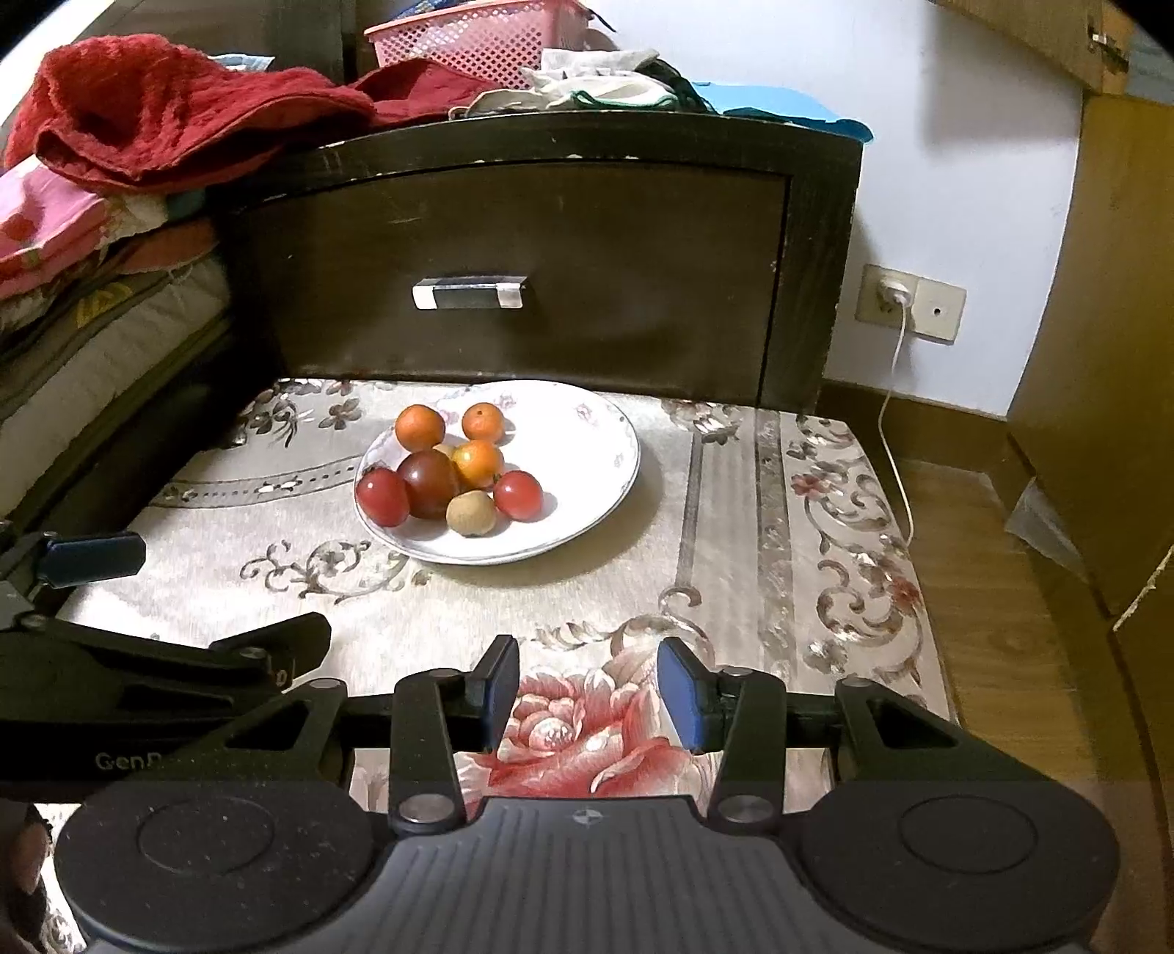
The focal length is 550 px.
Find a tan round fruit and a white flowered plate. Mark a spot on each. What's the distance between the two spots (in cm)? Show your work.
Tan round fruit: at (470, 514), depth ≈ 30.2 cm
White flowered plate: at (569, 435), depth ≈ 37.2 cm
Difference in the image plane ≈ 7.6 cm
Depth difference = 37.2 - 30.2 = 7.0 cm
Total distance = √(difference in the image plane² + depth difference²) = √(7.6² + 7.0²) = 10.3 cm
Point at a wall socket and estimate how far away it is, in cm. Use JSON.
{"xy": [939, 303], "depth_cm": 62.5}
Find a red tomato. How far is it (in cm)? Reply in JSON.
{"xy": [381, 492], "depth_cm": 28.1}
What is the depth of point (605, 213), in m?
0.326
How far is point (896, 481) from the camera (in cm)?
75.2
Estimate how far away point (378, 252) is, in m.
0.374
